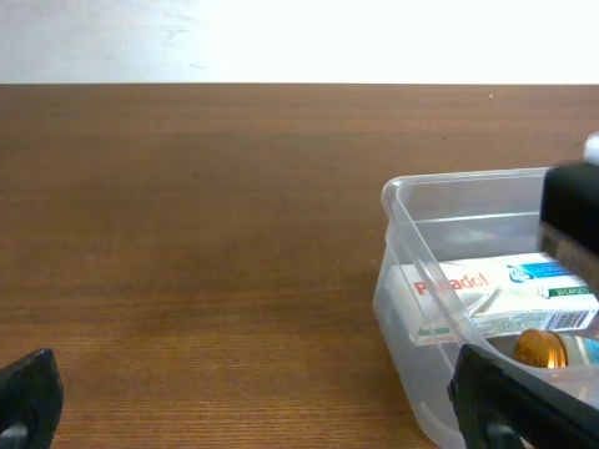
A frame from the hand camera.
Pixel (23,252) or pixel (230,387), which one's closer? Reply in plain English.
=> Pixel (230,387), I think.
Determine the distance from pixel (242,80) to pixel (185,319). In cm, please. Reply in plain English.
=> Approximately 42.4 cm.
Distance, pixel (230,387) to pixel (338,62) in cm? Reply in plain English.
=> ~49.7 cm
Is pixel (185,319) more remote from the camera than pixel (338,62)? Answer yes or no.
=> no
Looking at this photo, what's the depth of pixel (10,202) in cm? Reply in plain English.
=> Its depth is about 34.7 cm.
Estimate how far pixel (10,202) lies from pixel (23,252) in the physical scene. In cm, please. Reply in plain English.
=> Close to 7.5 cm.
